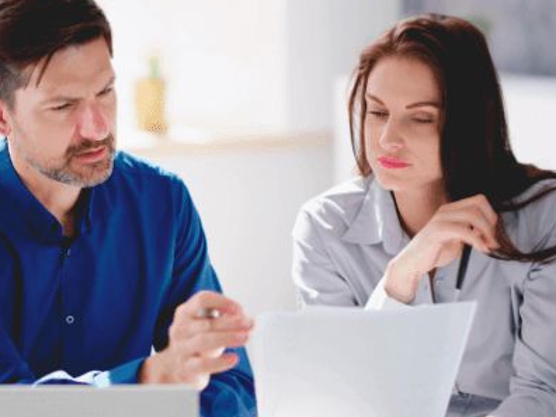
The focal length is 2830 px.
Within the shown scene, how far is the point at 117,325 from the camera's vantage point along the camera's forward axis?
4.61 metres

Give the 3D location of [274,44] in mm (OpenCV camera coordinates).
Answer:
(-11, -496, 8572)

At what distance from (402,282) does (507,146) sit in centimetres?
37

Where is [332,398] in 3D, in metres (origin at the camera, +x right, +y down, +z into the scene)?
(0.07, 0.25, 3.68)

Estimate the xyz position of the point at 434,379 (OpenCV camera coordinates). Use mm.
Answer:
(205, 224, 3709)

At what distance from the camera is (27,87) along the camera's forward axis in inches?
172

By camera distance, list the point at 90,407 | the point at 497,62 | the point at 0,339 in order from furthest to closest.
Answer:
the point at 497,62, the point at 0,339, the point at 90,407

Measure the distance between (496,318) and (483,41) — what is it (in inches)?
17.5

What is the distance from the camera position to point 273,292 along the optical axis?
333 inches

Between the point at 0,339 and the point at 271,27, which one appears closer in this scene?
the point at 0,339

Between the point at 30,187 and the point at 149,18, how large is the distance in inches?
178

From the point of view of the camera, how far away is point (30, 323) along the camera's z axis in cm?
448

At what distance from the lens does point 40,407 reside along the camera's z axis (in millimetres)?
3241

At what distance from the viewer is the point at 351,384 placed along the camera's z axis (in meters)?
3.67

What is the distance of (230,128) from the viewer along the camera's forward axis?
28.9ft

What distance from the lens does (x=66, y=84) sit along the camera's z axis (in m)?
4.33

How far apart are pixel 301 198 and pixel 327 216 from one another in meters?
3.75

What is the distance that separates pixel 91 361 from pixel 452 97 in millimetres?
723

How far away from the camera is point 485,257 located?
453 centimetres

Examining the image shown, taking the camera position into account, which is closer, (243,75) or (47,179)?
(47,179)

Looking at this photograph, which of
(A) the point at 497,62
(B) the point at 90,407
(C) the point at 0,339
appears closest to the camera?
(B) the point at 90,407

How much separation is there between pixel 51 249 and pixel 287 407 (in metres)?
0.88

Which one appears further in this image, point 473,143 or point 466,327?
point 473,143
